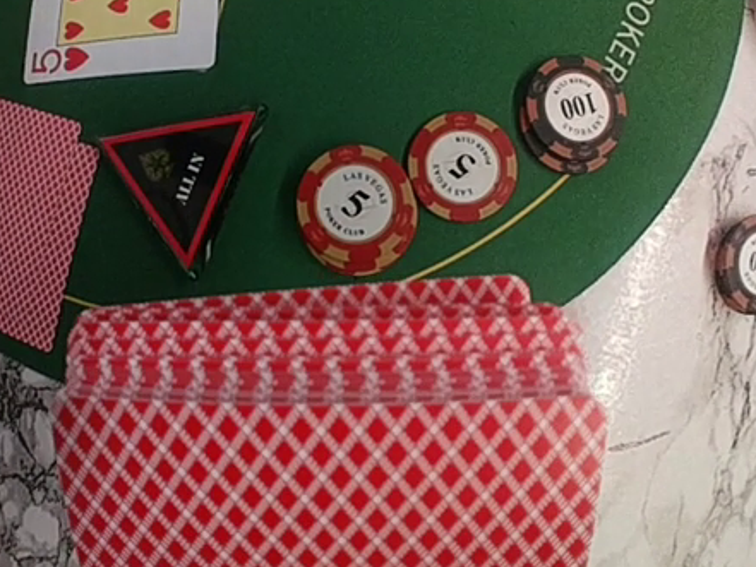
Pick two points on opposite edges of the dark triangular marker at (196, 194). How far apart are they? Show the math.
True span: about 4.9 cm
Edge pixels: (182, 124), (208, 253)
Span in pixels = sqrt((208 - 182)^2 + (253 - 124)^2) = 132 px
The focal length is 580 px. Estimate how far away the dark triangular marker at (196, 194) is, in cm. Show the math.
Distance from the camera = focal length * true span / span in pixels = 580 * 4.9 / 132 = 21.5 cm
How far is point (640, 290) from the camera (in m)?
0.202
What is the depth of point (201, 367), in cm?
6.1
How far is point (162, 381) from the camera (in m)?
0.060
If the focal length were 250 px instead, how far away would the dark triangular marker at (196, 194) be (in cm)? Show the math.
Distance from the camera = focal length * true span / span in pixels = 250 * 4.9 / 132 = 9.3 cm
